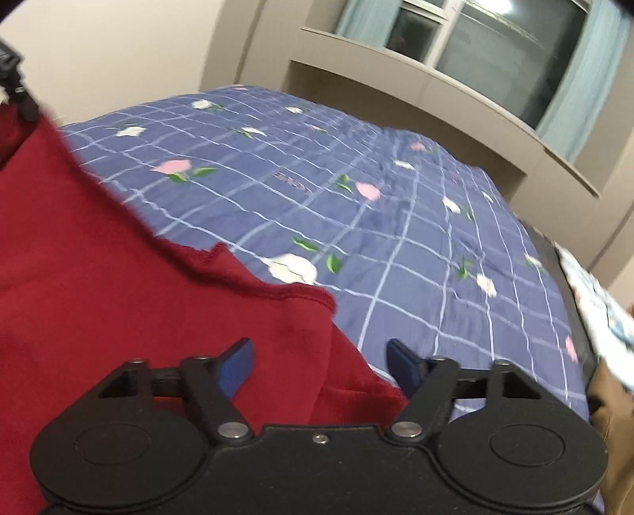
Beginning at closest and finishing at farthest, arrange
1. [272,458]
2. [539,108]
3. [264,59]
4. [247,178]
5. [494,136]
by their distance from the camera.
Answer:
[272,458] < [247,178] < [494,136] < [264,59] < [539,108]

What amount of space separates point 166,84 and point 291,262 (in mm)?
1598

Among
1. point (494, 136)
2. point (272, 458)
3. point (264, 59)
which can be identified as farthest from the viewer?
point (264, 59)

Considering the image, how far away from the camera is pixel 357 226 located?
0.372 m

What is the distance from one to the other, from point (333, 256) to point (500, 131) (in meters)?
1.381

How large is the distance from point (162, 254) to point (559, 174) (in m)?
1.714

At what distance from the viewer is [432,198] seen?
0.539m

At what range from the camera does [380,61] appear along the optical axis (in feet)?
3.765

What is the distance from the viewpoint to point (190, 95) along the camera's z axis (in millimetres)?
620

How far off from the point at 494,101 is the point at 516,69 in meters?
0.345

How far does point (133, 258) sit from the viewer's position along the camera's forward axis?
200 millimetres

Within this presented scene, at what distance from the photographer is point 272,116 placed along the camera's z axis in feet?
2.096

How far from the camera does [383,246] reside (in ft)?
1.123

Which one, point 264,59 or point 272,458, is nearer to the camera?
point 272,458

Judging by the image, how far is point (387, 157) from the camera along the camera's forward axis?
66.6 cm

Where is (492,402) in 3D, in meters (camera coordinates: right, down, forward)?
(0.045, 0.034, 0.062)

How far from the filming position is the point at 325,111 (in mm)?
860

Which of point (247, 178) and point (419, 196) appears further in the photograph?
point (419, 196)

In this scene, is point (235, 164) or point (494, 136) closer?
point (235, 164)

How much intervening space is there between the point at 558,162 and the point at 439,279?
1.454 m

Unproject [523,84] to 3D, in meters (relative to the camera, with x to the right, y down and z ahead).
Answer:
(1.476, -1.370, 1.439)

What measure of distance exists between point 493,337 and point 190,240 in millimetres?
324

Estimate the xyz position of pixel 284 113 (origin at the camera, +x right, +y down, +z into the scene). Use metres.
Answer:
(-0.094, -0.419, 0.697)
